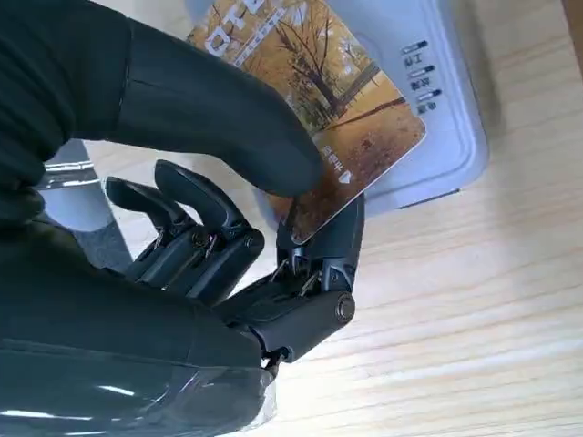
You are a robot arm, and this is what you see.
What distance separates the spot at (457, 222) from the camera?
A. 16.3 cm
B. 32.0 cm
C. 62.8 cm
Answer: A.
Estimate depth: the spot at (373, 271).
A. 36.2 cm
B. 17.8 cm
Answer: B.
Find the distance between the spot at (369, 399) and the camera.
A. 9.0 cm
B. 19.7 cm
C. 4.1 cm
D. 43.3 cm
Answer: B.
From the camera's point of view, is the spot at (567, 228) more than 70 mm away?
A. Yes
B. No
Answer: A.
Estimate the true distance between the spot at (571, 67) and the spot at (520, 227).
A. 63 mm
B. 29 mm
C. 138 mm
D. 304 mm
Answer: A.
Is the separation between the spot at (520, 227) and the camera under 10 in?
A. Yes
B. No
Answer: A.
